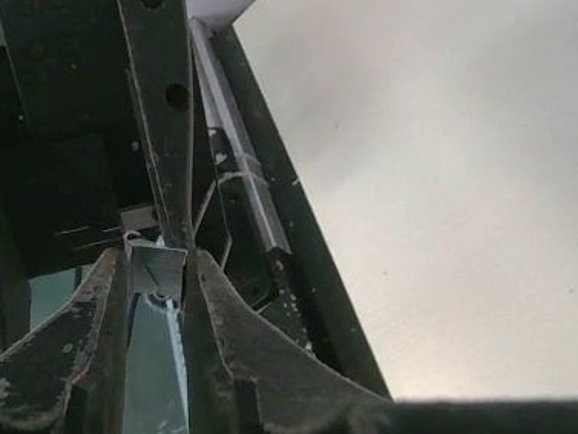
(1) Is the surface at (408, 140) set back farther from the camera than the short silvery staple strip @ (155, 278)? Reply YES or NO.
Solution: YES.
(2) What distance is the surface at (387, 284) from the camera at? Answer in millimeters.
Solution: The camera is 468mm from the surface at (387, 284).
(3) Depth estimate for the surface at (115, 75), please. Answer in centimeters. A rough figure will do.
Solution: 21cm.
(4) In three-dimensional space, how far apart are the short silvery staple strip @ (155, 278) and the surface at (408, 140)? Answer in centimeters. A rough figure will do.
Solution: Straight line: 38cm.
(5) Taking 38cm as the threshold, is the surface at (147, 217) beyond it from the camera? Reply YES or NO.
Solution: NO.
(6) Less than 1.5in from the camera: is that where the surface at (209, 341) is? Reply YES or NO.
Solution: NO.
